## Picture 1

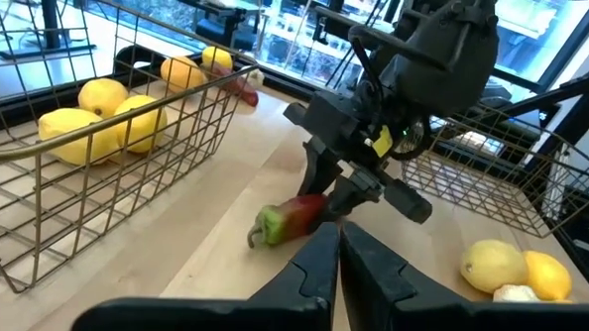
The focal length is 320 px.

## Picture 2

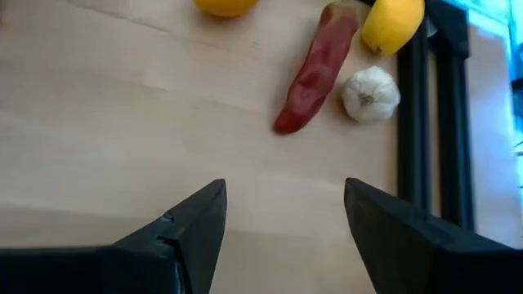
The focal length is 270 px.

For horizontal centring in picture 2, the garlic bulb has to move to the left.
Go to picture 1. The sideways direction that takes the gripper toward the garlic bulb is right.
